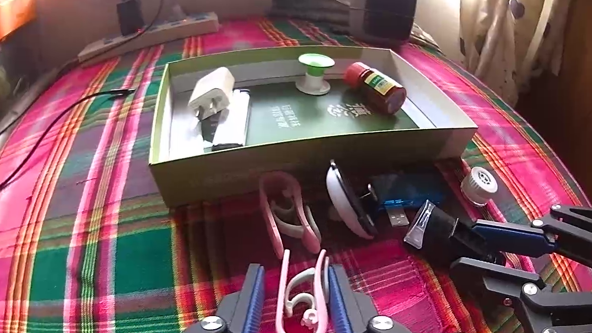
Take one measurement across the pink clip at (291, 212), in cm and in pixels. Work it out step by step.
Actual size: about 2.4 cm
Opposite edges: (265, 221), (308, 207)
Size in the image = sqrt((308 - 265)^2 + (221 - 207)^2) = 45 px
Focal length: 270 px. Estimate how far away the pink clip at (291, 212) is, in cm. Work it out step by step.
Distance from the camera = focal length * actual size / size in the image = 270 * 2.4 / 45 = 14.4 cm
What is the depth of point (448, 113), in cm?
20.9
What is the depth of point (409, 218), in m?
0.155
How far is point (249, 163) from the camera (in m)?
0.142
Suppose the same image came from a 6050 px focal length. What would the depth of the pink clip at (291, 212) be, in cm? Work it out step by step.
Distance from the camera = focal length * actual size / size in the image = 6050 * 2.4 / 45 = 322.7 cm
